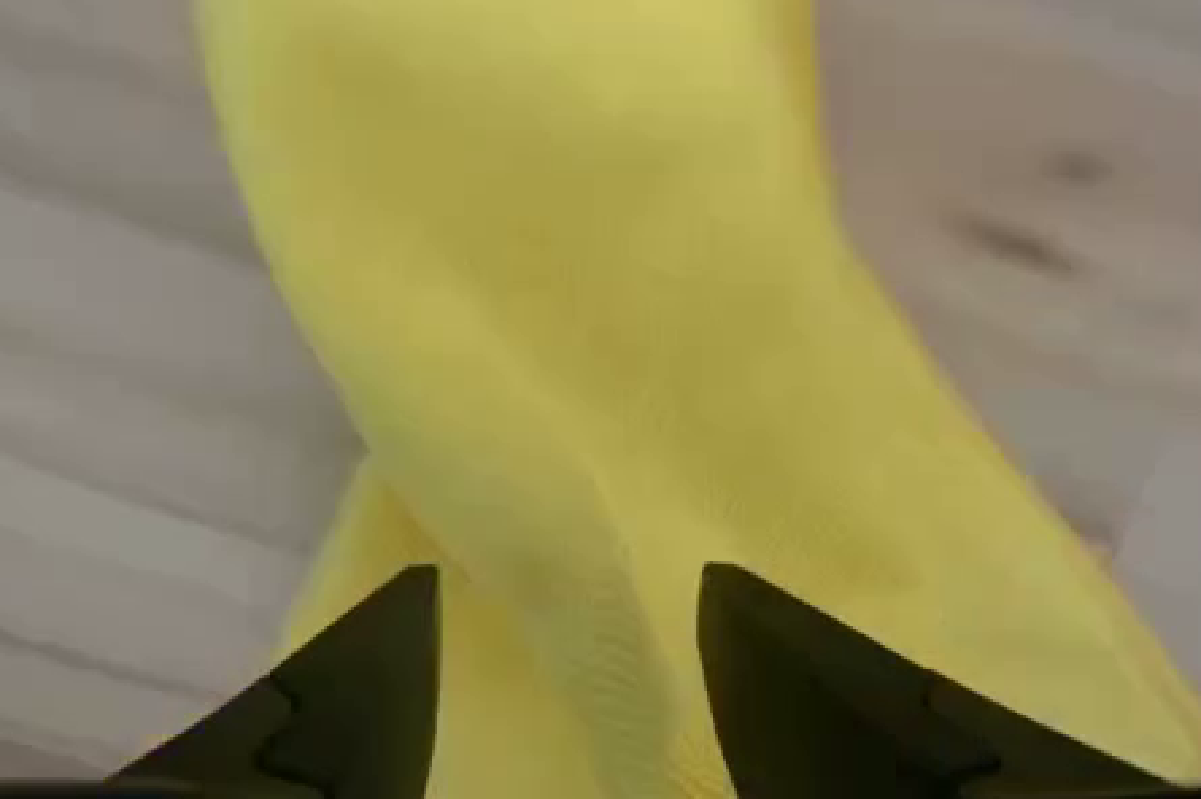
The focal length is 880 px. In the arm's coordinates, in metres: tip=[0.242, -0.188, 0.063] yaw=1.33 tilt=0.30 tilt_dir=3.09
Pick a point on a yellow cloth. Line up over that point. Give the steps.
Yellow cloth: pixel (549, 498)
Where the gripper would land: (582, 528)
Error right in the picture ≈ -0.007 m
Error up in the picture ≈ 0.006 m
Picture right, in the arm's axes = (cos(yaw), sin(yaw)) = (cos(1.33), sin(1.33)) = (0.238, 0.971)
Picture up, in the arm's axes = (-sin(yaw), cos(yaw)) = (-0.971, 0.238)
Move = error right × picture right + error up × picture up = -0.007 × (0.238, 0.971) + 0.006 × (-0.971, 0.238) = (-0.007, -0.005) m
Target = tip + move = (0.242, -0.188) + (-0.007, -0.005) = (0.235, -0.193) m
Distance to move = √((-0.007)² + (-0.005)²) = 0.009 m
Lined up already (within 0.02 m)? 0.009 < 0.02, so yes
